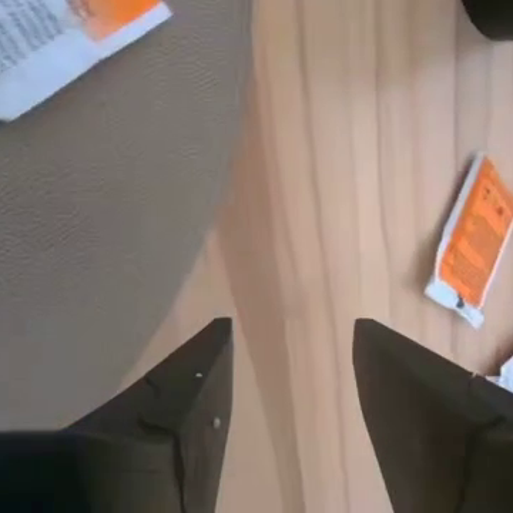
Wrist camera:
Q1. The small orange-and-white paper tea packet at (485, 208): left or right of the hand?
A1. right

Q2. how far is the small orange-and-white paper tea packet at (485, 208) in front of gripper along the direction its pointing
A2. Estimated 15.0 cm.

